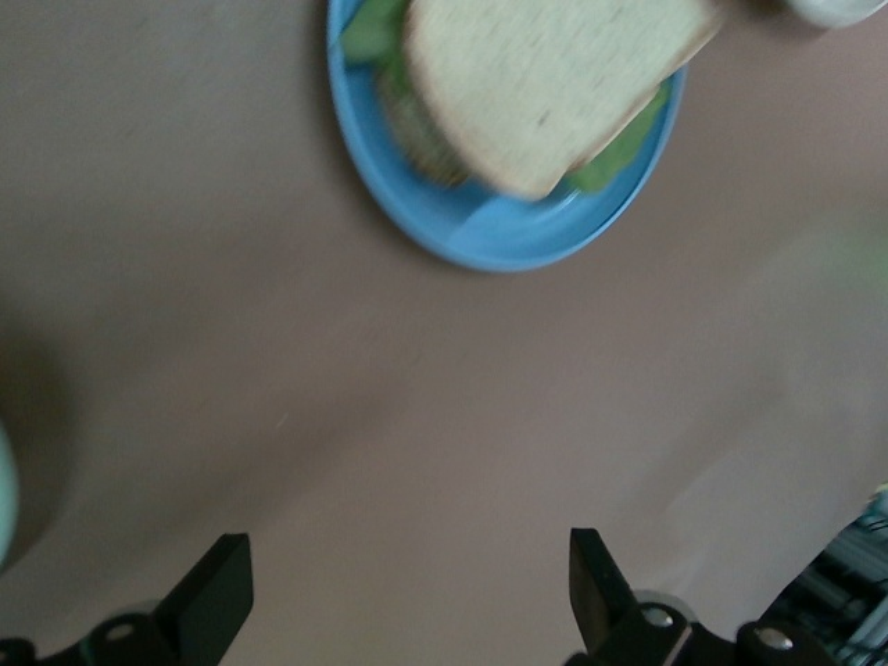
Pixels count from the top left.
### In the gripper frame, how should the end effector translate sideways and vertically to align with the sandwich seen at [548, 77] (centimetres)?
Shift 5cm to the right and 17cm up.

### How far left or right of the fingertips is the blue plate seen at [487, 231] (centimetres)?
Just about 3cm to the right.

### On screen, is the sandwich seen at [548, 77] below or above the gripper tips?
The sandwich seen at [548, 77] appears above the gripper tips in the picture.

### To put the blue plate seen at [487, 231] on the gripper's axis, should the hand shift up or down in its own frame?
Go up.

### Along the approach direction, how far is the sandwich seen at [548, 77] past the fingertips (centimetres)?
Estimated 8cm.

